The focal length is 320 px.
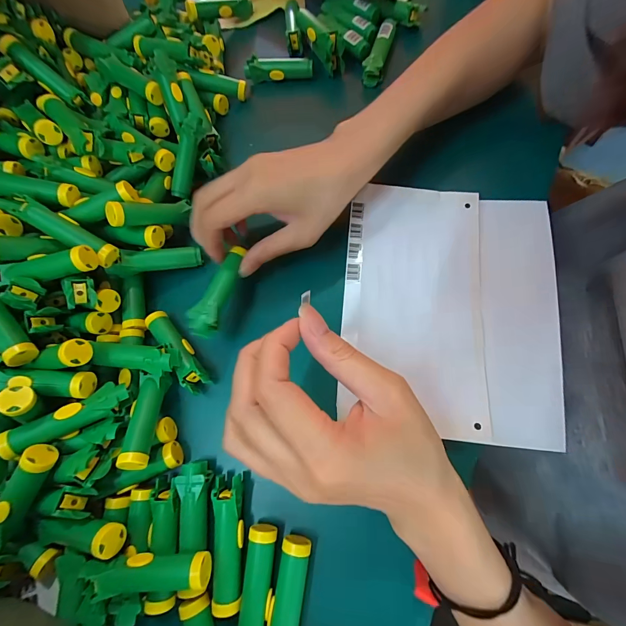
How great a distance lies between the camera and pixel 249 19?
16.19 inches

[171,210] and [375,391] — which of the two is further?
[171,210]

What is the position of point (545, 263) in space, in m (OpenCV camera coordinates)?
(0.201, -0.043, 0.278)

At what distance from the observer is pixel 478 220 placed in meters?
0.287

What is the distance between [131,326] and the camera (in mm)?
277

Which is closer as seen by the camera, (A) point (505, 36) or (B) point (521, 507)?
(A) point (505, 36)

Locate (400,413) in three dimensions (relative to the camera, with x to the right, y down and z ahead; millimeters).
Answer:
(44, 50, 160)

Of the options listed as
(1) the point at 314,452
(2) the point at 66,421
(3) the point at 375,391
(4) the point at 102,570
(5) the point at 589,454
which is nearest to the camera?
(1) the point at 314,452

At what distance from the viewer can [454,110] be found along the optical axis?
0.943ft

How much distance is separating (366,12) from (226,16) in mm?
175

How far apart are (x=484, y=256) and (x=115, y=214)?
0.312 m

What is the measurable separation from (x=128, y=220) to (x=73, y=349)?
4.43 inches

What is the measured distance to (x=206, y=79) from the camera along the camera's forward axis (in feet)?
1.146

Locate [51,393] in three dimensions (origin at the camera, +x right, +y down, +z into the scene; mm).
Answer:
(-190, 59, 233)

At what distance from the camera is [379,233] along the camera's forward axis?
0.921 feet

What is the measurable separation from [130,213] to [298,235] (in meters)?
0.144

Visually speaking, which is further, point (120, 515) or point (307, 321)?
point (120, 515)

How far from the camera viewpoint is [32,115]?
0.315m

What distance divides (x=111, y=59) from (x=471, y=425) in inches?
18.99

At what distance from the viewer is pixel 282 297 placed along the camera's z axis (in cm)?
28.8

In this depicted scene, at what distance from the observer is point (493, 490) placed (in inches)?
12.45

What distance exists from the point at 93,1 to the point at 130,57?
7.6 centimetres

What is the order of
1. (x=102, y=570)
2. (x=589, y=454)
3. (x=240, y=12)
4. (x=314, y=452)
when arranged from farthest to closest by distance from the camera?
(x=240, y=12)
(x=589, y=454)
(x=102, y=570)
(x=314, y=452)
